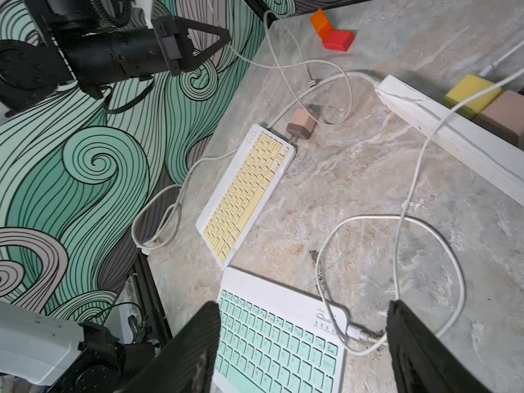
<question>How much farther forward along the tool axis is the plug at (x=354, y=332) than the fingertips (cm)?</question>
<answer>10.4</answer>
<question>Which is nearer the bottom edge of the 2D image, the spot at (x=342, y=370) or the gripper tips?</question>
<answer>The spot at (x=342, y=370).</answer>
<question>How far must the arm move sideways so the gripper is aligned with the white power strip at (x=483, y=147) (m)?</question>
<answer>right: 0.165</answer>
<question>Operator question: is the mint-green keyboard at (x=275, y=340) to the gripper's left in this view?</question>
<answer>Yep.</answer>
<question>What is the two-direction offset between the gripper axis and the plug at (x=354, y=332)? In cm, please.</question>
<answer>right: 6.1; down: 17.4</answer>
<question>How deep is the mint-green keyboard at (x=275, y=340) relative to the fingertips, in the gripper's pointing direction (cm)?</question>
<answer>13.5</answer>
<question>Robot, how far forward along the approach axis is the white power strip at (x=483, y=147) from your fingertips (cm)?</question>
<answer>14.4</answer>
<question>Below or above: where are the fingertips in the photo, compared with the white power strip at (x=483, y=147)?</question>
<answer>Below.</answer>
